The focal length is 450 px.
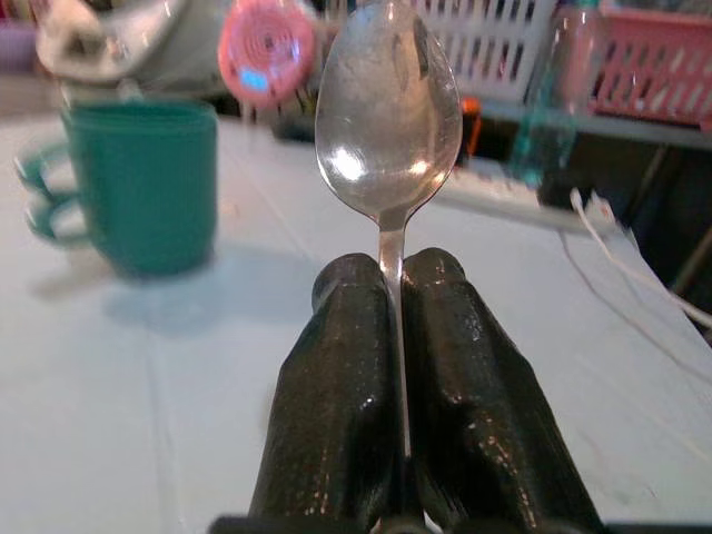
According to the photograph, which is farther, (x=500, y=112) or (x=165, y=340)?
(x=500, y=112)

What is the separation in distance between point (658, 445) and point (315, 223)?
0.269 meters

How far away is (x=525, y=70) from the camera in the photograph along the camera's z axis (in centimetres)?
59.7

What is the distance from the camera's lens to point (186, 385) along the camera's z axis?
192 millimetres

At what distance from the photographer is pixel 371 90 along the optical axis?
0.121m

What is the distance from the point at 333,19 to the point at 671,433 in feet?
2.121

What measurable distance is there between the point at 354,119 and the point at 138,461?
0.139 metres

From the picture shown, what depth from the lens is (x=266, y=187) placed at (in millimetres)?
441

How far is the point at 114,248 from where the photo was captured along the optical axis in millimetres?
249

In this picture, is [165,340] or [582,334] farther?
[582,334]

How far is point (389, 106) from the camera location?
0.391 feet

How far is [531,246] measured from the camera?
387mm

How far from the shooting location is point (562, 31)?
512mm

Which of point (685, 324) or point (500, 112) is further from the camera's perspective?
point (500, 112)

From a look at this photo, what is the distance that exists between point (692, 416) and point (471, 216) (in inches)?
10.07

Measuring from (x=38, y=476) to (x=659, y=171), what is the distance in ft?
3.408

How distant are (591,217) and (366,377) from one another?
432mm

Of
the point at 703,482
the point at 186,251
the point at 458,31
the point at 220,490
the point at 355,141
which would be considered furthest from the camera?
the point at 458,31

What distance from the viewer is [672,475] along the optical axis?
18.2 cm

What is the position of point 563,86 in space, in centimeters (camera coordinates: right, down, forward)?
(24.8, -20.3, 53.0)

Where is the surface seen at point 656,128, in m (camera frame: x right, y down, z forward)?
(0.393, -0.167, 0.579)

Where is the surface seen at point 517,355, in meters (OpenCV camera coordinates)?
(0.024, 0.014, 0.066)

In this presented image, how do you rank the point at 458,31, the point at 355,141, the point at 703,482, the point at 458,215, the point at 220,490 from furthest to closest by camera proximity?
the point at 458,31 → the point at 458,215 → the point at 703,482 → the point at 220,490 → the point at 355,141
